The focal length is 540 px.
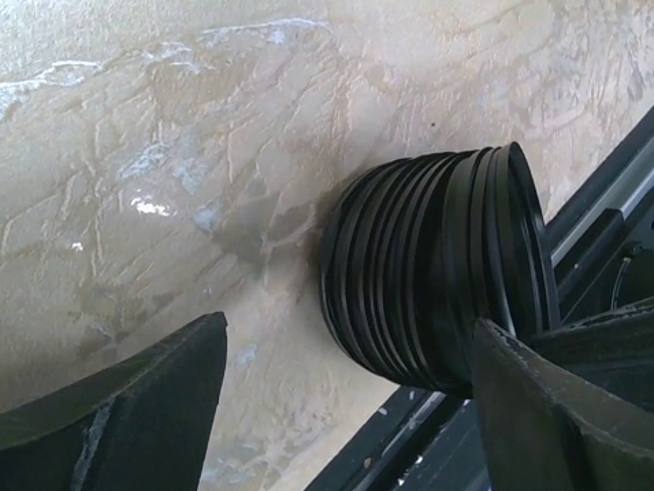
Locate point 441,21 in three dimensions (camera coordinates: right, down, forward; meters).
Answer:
(0.050, -0.099, 0.230)

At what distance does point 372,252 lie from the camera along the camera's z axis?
0.182 meters

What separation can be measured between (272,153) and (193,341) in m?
0.089

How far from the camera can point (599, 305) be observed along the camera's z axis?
33.0 centimetres

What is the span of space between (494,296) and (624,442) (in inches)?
3.51

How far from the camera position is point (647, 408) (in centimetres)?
13.1

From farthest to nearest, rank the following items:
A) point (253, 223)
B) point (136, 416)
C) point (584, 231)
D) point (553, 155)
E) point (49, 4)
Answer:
point (584, 231) → point (553, 155) → point (253, 223) → point (49, 4) → point (136, 416)

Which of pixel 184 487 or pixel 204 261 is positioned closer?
pixel 184 487

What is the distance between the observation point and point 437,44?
0.231 m

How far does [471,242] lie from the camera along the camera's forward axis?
0.158 m

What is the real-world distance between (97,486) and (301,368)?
0.138 m

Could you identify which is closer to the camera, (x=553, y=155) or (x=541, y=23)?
(x=541, y=23)

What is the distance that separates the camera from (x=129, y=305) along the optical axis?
0.572 feet

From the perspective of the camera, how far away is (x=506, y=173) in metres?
0.163

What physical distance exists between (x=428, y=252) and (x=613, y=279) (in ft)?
0.751

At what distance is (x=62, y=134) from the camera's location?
15.5 cm

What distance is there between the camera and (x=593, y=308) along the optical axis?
0.328m

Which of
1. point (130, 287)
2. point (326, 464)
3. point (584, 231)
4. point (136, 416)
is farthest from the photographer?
point (584, 231)

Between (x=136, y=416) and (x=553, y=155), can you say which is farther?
(x=553, y=155)

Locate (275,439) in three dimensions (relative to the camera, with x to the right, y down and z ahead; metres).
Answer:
(-0.020, 0.078, 0.216)

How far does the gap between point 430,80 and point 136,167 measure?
0.430 ft

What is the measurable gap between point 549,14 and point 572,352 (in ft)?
0.693

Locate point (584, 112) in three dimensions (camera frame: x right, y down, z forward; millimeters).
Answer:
(156, -81, 309)
